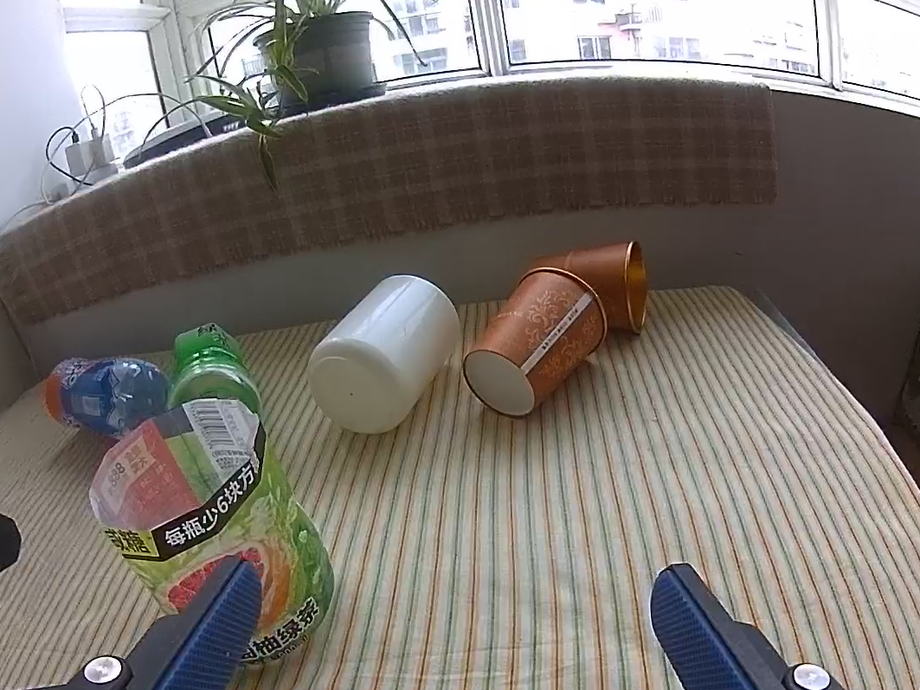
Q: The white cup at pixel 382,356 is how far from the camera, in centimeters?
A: 31cm
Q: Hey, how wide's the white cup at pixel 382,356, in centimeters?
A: 7cm
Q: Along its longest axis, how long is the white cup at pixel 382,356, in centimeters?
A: 11cm
